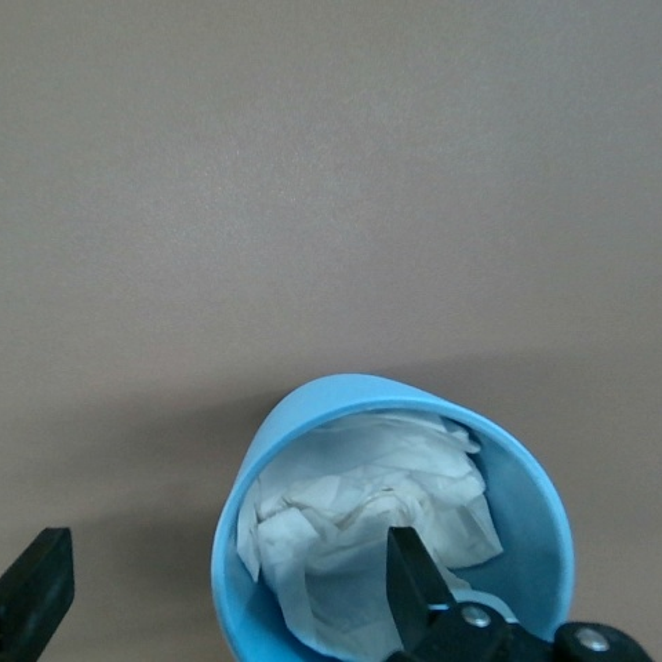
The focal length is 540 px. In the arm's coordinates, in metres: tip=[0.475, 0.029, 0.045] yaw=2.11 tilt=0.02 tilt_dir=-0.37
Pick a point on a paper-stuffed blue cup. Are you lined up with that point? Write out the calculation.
Paper-stuffed blue cup: pixel (531, 575)
Where the gripper would land: (231, 539)
Offset right in the picture ≈ 0.077 m
Offset up in the picture ≈ 0.005 m (as if seen from straight overhead; perspective puts the point's pixel below the landing spot)
Picture right, in the arm's axes = (cos(yaw), sin(yaw)) = (cos(2.11), sin(2.11)) = (-0.513, 0.858)
Picture up, in the arm's axes = (-sin(yaw), cos(yaw)) = (-0.858, -0.513)
Move = offset right × picture right + offset up × picture up = 0.077 × (-0.513, 0.858) + 0.005 × (-0.858, -0.513) = (-0.044, 0.064) m
Target = tip + move = (0.475, 0.029) + (-0.044, 0.064) = (0.431, 0.093) m
Length of the move = √((-0.044)² + 0.064²) = 0.078 m
Lined up (within 0.02 m)? 0.078 ≥ 0.02, so no
